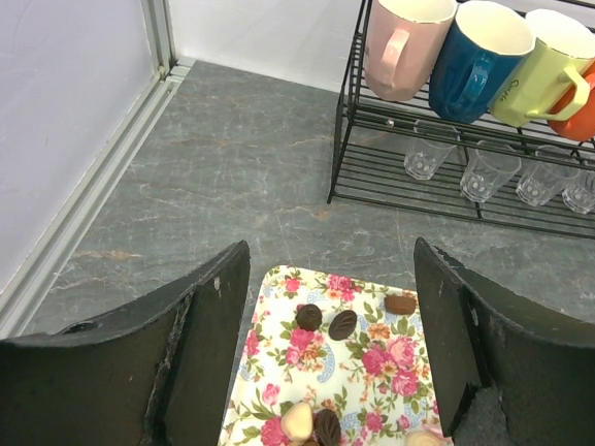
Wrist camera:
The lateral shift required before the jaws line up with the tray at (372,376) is 1.6in right.
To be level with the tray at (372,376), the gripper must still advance 1.7in.
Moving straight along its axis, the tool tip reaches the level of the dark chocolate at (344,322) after 3.6in.
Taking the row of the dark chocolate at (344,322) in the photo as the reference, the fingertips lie above it.
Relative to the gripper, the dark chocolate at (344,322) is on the right.
